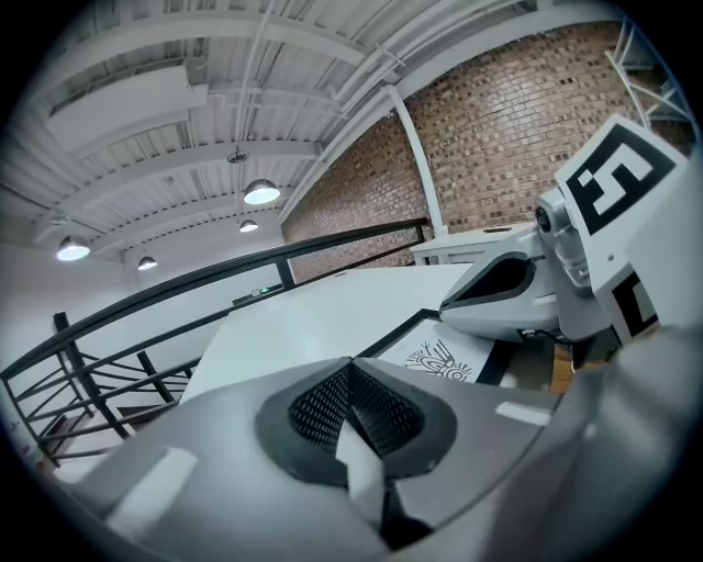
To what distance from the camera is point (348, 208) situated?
2.784m

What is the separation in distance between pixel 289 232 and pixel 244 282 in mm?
2224

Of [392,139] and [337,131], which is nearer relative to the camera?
[392,139]

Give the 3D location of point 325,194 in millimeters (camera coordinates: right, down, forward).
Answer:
(-535, -1710, 3161)

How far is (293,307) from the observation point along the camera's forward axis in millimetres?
440

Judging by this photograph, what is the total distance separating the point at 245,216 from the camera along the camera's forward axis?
4.784 meters

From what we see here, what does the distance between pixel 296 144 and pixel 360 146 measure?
4.264 feet

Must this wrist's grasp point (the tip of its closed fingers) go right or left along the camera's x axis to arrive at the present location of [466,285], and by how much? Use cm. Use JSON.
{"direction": "right", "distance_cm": 8.7}

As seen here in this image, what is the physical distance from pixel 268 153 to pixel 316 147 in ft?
3.305

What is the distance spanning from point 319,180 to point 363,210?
1.466 metres

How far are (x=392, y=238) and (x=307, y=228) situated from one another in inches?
106.89

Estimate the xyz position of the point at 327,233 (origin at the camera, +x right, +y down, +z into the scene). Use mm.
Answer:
(-519, -978, 3502)

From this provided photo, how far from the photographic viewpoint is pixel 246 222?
408.7cm

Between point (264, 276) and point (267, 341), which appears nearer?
point (267, 341)

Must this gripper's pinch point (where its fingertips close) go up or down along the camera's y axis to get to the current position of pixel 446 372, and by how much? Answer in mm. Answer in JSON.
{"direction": "down", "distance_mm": 23}

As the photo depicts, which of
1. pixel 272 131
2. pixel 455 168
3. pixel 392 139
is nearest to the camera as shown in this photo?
pixel 455 168

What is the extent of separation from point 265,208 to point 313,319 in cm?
616.6

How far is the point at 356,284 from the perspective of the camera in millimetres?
506

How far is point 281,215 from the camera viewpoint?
5.106 meters

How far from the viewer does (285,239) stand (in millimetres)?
5714

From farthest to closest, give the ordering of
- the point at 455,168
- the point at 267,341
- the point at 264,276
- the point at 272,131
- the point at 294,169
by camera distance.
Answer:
the point at 264,276 → the point at 294,169 → the point at 272,131 → the point at 455,168 → the point at 267,341

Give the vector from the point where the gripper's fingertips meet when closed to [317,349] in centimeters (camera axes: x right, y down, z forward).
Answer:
(-5.3, 4.2, 10.0)

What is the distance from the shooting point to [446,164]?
137.3cm

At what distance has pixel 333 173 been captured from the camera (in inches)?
110.75

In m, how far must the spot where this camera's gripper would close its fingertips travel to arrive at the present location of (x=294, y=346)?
0.161

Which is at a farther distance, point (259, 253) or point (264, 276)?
point (264, 276)

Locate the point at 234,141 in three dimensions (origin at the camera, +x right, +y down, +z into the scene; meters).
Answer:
(-1.859, -2.182, 1.843)
